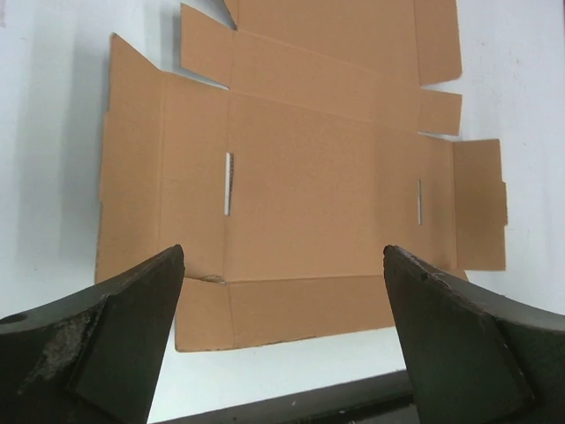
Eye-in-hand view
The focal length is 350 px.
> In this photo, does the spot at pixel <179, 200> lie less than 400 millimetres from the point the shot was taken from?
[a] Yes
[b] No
a
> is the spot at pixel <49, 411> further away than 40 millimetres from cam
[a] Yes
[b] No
a
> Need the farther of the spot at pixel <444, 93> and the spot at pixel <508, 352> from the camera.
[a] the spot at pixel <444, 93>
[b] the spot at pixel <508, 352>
a
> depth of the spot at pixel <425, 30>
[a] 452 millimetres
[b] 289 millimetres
a
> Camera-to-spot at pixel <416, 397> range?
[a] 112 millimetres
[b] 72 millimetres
a
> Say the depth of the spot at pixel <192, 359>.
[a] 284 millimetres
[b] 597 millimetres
a
